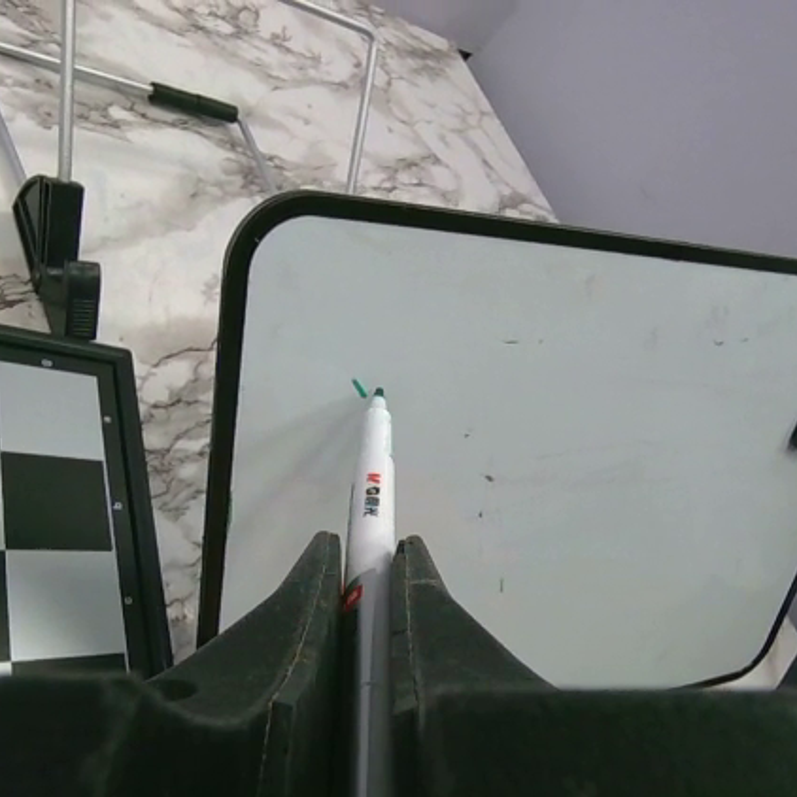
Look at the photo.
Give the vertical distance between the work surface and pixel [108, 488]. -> It's 2.0 centimeters up.
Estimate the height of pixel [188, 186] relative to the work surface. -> Its height is 0.0 centimeters.
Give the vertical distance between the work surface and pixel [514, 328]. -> Its height is 15.8 centimeters.
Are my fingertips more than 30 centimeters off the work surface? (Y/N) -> N.
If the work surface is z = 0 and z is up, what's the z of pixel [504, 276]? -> It's 16.7 centimeters up.
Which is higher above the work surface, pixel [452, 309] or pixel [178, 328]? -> Pixel [452, 309] is higher.
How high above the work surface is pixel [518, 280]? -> Its height is 16.8 centimeters.
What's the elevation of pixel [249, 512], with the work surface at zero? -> Its height is 9.2 centimeters.
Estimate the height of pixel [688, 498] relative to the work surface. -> Its height is 13.8 centimeters.
